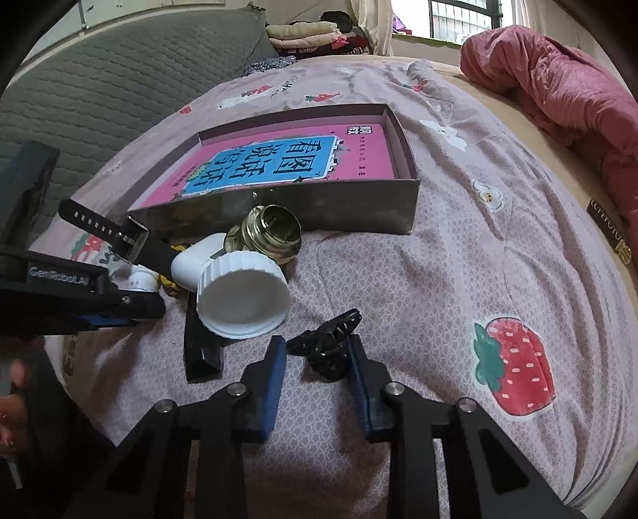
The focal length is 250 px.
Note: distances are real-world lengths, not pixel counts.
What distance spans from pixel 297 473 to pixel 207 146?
1.394 feet

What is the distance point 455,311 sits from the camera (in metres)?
0.11

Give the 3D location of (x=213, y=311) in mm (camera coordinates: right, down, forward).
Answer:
(-53, 17, 118)

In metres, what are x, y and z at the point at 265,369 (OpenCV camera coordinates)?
(-0.020, 0.035, 0.090)

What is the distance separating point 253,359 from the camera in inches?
4.94

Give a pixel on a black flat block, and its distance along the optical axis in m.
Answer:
(201,351), 0.115 m

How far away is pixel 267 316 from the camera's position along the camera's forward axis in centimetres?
13.6

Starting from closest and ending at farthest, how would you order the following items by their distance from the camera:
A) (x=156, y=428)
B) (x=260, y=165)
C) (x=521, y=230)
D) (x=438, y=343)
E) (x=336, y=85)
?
1. (x=156, y=428)
2. (x=438, y=343)
3. (x=521, y=230)
4. (x=260, y=165)
5. (x=336, y=85)

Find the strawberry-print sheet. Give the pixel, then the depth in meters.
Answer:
(459, 280), 0.118 meters

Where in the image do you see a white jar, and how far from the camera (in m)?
(239, 300), 0.122 m

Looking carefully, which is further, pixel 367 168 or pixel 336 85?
pixel 336 85

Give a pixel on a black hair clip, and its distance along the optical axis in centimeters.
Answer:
[325,351], 11.0 centimeters

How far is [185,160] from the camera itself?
1.002 feet

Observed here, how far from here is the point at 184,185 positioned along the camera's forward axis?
249 millimetres

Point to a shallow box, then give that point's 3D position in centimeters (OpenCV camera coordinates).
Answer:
(319,208), at (0.2, -4.5, 15.1)

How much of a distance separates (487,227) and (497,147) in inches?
6.54

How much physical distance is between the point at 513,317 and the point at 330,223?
0.13 m

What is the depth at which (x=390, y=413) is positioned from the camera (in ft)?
0.22

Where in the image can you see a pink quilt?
(558, 92)

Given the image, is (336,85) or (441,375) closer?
(441,375)

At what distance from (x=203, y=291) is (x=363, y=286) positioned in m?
0.09

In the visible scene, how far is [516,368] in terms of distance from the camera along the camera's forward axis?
0.307 ft

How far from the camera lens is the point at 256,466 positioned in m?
0.09
